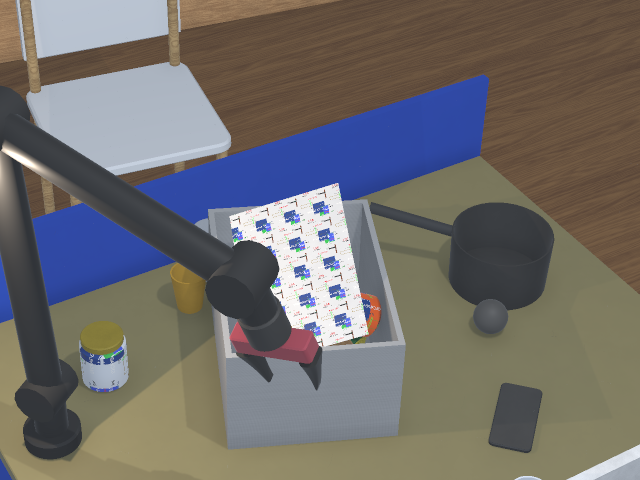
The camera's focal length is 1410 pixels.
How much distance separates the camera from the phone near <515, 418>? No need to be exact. 2.5 metres.
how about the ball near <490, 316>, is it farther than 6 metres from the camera No.
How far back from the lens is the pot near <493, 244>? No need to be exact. 2.9 metres.
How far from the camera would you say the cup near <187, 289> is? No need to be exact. 2.7 metres.
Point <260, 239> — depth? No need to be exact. 2.5 metres.
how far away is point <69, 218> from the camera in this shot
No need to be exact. 2.6 metres.
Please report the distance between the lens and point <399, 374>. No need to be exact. 2.4 metres.
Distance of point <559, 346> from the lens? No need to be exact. 2.7 metres.
